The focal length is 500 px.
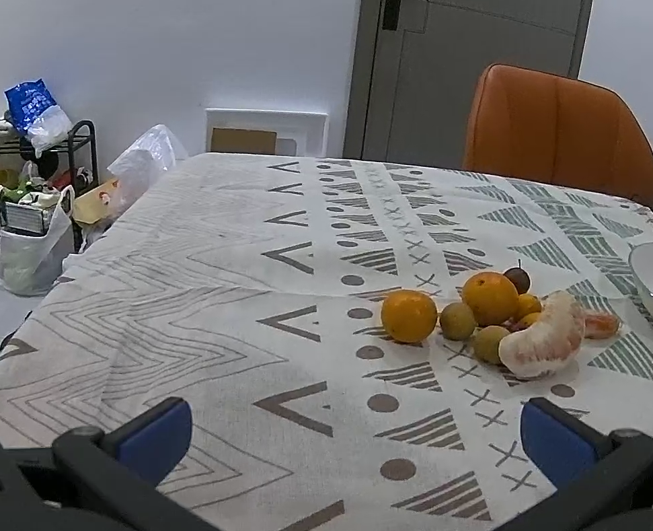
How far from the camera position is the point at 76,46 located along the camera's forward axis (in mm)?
1647

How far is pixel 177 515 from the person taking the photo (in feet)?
0.216

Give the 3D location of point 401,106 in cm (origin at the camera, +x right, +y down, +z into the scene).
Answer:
(27.6, -59.6, 179.9)

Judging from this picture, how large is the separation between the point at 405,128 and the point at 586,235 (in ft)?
4.565

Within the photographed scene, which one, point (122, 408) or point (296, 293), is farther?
point (296, 293)

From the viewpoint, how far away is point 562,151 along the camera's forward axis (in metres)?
0.948

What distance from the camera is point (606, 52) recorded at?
150.3 centimetres

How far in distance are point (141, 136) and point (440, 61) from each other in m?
1.124

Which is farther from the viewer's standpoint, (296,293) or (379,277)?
(379,277)

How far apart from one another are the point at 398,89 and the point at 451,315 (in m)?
1.595

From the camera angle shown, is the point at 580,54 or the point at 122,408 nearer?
the point at 122,408

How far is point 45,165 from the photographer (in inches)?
67.38

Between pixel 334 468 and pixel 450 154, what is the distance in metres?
1.795

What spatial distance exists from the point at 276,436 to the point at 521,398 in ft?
0.506

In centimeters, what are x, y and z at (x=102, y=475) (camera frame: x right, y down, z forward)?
(-3.9, 3.6, 7.5)

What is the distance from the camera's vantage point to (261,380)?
29.0cm

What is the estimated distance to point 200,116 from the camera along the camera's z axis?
71.04 inches

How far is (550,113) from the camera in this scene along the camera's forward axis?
3.033 ft

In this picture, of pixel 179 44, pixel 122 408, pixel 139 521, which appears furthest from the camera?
pixel 179 44

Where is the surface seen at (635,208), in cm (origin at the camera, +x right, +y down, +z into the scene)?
(47.0, -9.1, 65.8)

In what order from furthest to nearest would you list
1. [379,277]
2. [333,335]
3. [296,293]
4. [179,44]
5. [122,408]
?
1. [179,44]
2. [379,277]
3. [296,293]
4. [333,335]
5. [122,408]

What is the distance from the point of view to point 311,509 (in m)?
0.215

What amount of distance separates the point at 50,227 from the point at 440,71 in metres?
1.505
